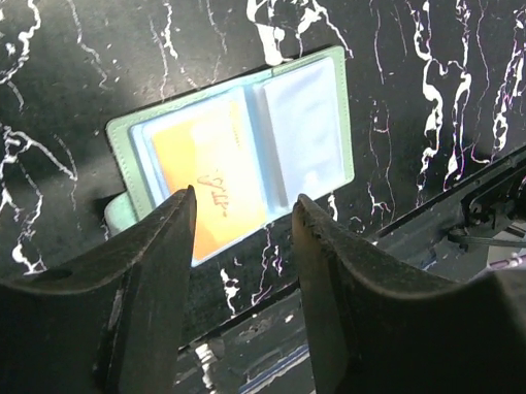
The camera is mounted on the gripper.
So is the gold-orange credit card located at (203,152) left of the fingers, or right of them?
Left
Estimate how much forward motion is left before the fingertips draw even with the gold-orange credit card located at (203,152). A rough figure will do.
Approximately 6 centimeters
